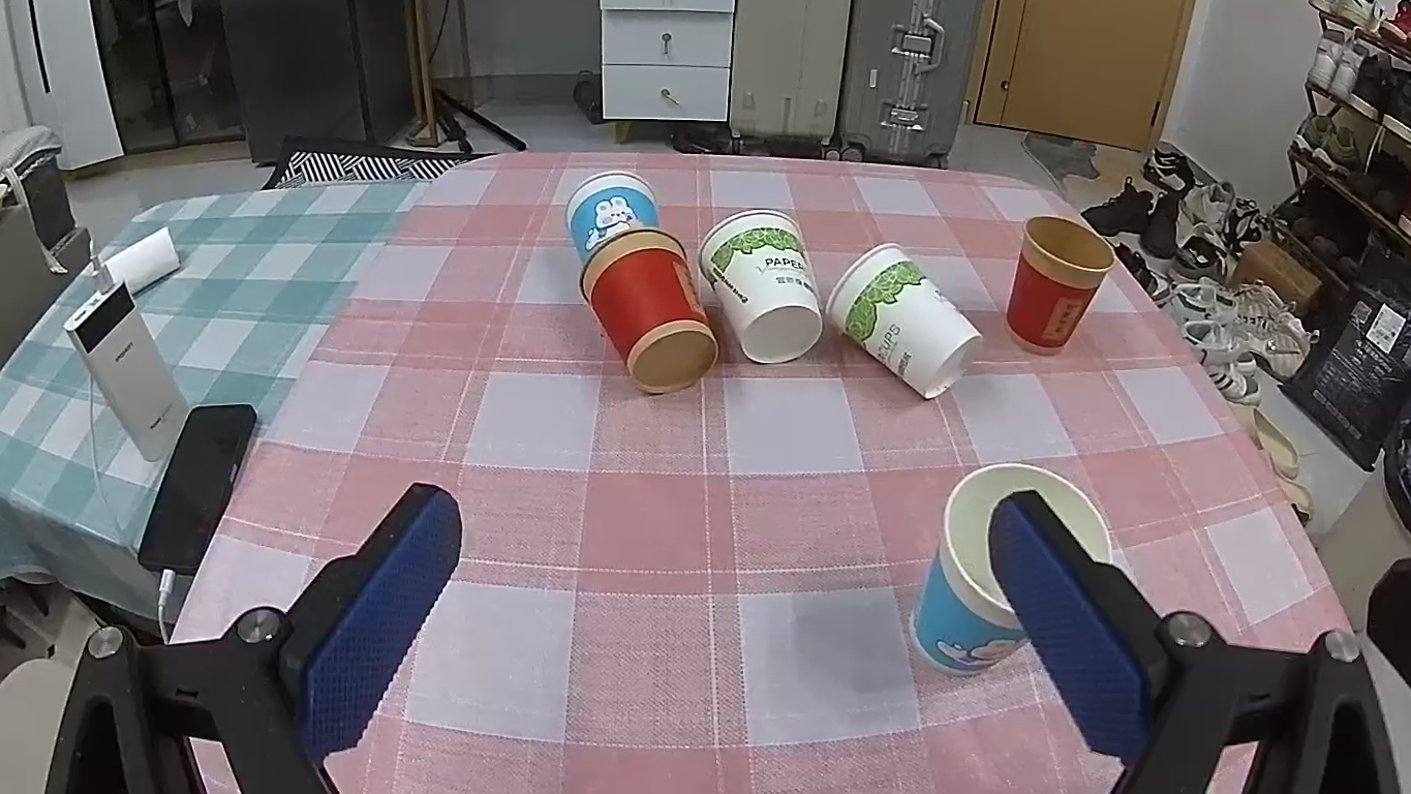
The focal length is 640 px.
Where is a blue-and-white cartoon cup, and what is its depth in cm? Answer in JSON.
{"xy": [616, 201], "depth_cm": 44.7}
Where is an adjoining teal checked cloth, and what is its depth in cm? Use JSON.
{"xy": [272, 262], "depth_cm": 62.5}
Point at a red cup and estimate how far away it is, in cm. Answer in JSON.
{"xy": [1041, 308], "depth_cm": 41.3}
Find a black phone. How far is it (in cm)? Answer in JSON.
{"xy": [209, 453], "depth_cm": 38.9}
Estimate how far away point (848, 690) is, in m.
0.242
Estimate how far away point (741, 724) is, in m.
0.229
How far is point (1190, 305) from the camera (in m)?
1.131
